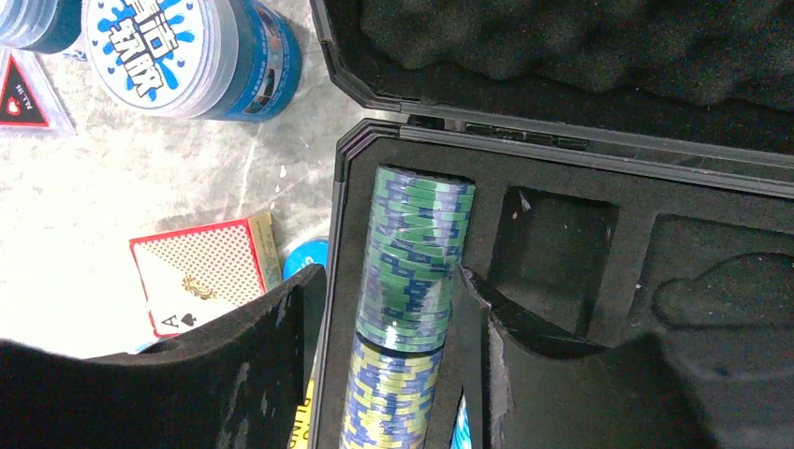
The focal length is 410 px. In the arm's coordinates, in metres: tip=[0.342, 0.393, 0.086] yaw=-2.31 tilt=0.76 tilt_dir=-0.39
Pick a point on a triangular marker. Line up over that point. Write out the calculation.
Triangular marker: pixel (34, 116)
Spot straight below the gripper: (392, 270)
Error right in the image: about -0.270 m
Error up in the image: about 0.069 m
Image right, in the arm's axes = (cos(yaw), sin(yaw)) = (cos(-2.31), sin(-2.31)) = (-0.674, -0.739)
Image up, in the arm's axes = (-sin(yaw), cos(yaw)) = (0.739, -0.674)
Move = error right * image right + error up * image up = -0.270 * (-0.674, -0.739) + 0.069 * (0.739, -0.674) = (0.233, 0.153) m
Target = tip + move = (0.342, 0.393) + (0.233, 0.153) = (0.575, 0.546) m
Length of the move = sqrt(0.233^2 + 0.153^2) = 0.279 m
Lined up before the move (within 0.02 m)? 0.279 >= 0.02, so no
